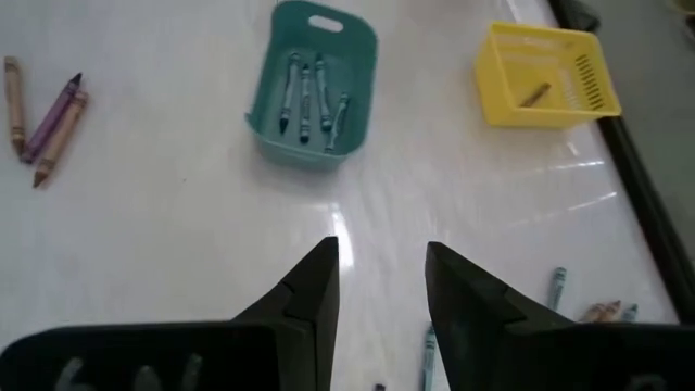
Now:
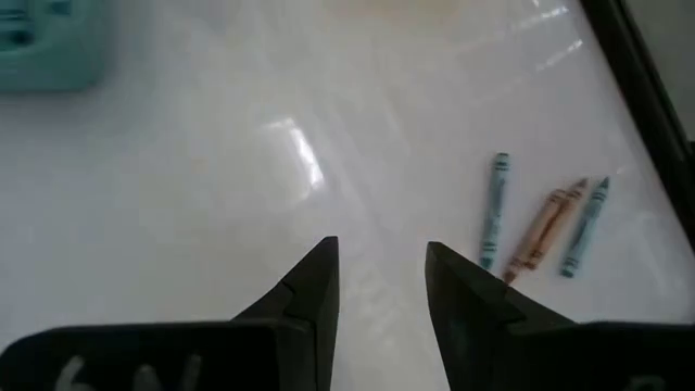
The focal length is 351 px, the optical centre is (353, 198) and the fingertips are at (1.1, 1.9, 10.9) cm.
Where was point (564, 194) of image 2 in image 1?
[603, 308]
